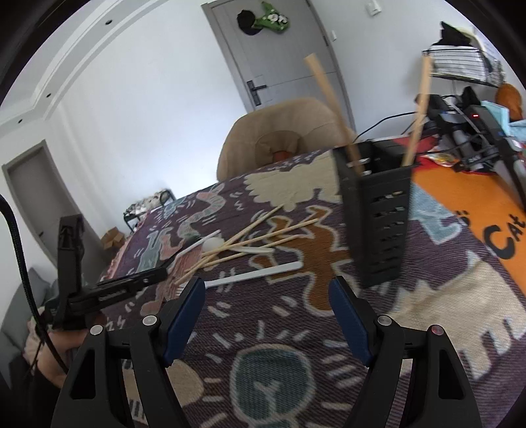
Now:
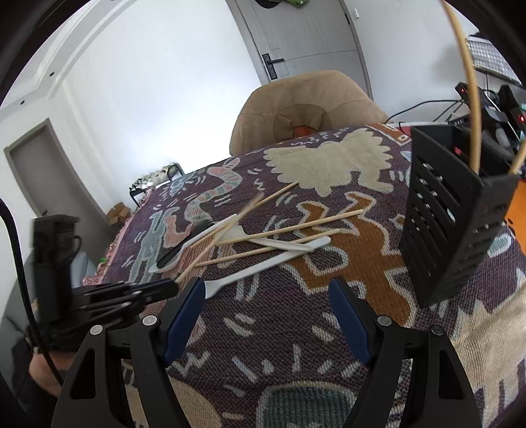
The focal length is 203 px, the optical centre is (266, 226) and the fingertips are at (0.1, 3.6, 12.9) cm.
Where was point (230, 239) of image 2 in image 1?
[214, 249]
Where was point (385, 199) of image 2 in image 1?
[340, 208]
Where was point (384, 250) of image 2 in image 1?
[333, 247]
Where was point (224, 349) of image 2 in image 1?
[207, 329]
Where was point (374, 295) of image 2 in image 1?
[322, 281]
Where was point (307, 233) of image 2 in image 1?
[273, 240]
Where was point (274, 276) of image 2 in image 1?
[246, 273]
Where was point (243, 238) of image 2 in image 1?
[224, 247]
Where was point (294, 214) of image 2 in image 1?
[264, 227]
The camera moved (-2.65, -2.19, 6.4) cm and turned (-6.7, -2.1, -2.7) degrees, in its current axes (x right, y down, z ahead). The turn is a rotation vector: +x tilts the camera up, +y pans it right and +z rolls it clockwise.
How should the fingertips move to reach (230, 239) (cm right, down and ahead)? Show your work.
Same point in image 1: (214, 249)
Lens distortion: small
Corrected for the turn = (214, 249) rotated by (6.7, 2.1, 2.7) degrees = (222, 223)
Parallax in y = 223 - 239 = -16 px
Pixels from centre = 223 - 226 = -3 px
Depth = (focal length * move down - pixels from centre * move ahead) / parallax = (203 * (-2.19) - (-3) * 6.4) / (-16) = (-444.57 - (-19.2)) / (-16) = -425.37 / (-16) = 26.6 cm
Right of the camera = (x - centre x) * depth / focal length = (230 - 266) * 26.6 / 203 = -4.7 cm
Down from the camera = (y - centre y) * depth / focal length = (239 - 226) * 26.6 / 203 = 1.7 cm
From the fingertips = (right, down, depth) - fingertips = (-4.7, 1.7, 26.6) - (0.1, 3.6, 12.9) = (-4.8, -1.9, 13.7) cm
Would the fingertips close on that exact spot? no
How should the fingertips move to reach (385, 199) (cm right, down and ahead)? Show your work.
Same point in image 1: (340, 208)
Lens distortion: too large to triangulate
Depth by eye: about 22.5 cm
Right of the camera: about 15.2 cm
Down from the camera: about -3.5 cm
From the fingertips = (right, down, depth) - fingertips = (15.2, -3.5, 22.5) - (0.1, 3.6, 12.9) = (15.1, -7.1, 9.6) cm
Would the fingertips close on that exact spot? no
